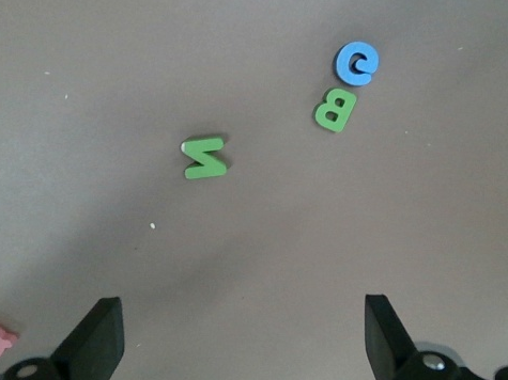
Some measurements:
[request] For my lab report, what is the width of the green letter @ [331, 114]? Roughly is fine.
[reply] 2 cm
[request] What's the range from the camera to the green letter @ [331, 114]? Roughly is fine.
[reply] 32 cm
